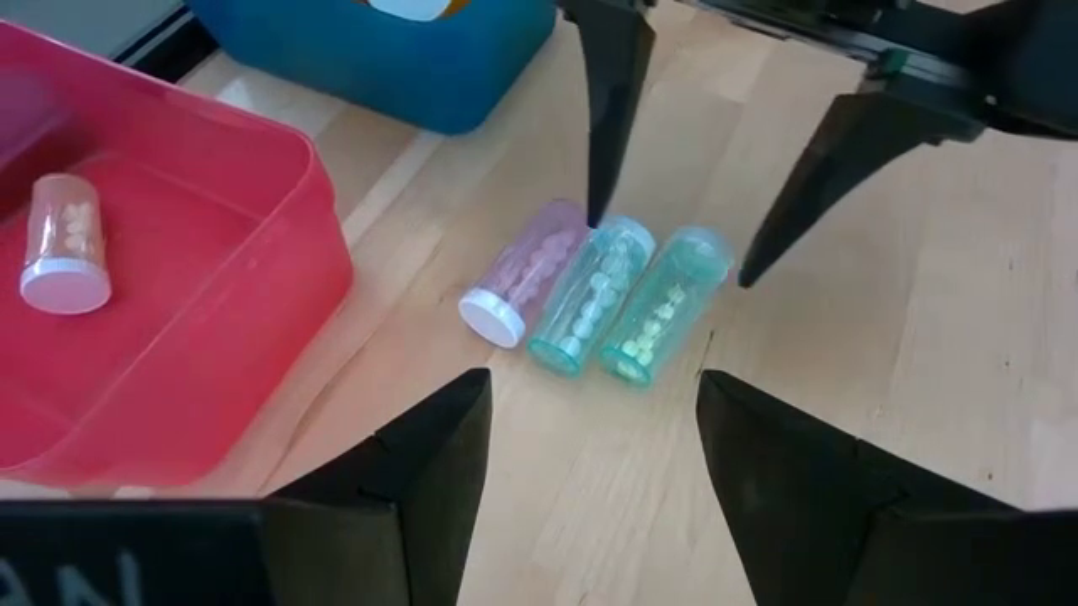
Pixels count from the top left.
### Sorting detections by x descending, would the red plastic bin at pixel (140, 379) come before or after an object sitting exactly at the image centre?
after

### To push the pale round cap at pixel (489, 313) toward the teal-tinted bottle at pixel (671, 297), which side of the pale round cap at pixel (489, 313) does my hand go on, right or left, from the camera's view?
left

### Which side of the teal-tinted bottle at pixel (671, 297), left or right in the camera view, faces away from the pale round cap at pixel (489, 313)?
right

